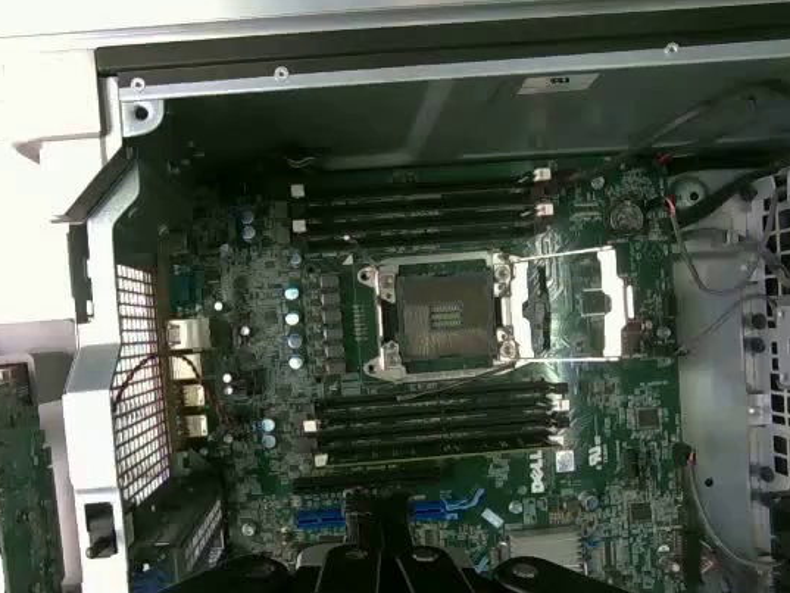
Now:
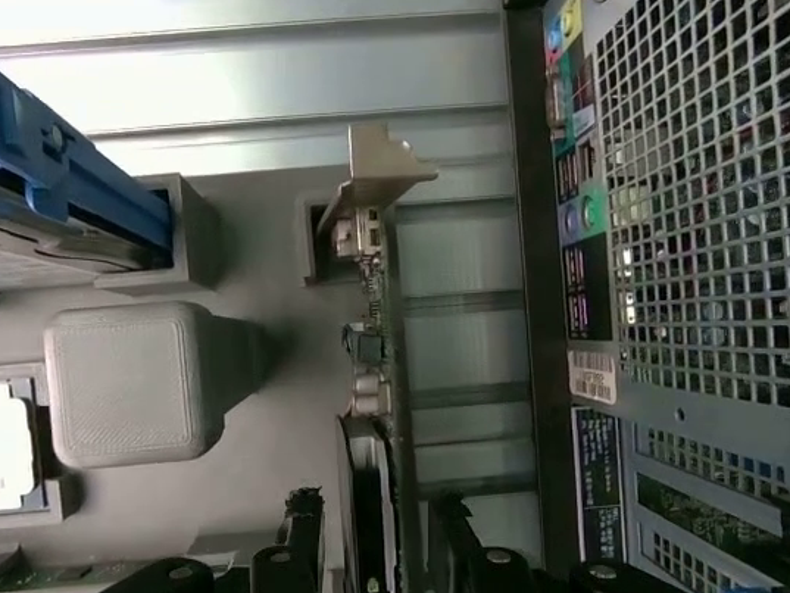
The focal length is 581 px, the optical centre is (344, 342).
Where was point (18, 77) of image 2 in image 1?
out of view
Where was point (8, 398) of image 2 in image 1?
out of view
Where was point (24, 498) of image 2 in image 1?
out of view
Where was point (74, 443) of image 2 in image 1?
out of view
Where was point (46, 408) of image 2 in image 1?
out of view
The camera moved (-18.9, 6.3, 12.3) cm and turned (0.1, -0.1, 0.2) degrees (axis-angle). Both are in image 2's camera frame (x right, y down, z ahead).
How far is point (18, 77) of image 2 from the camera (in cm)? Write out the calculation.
Same point in image 1: out of view, so can't triangulate
Estimated depth ≈ 24.5 cm
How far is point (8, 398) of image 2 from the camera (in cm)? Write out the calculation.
Same point in image 1: out of view, so can't triangulate
Estimated depth ≈ 22.6 cm
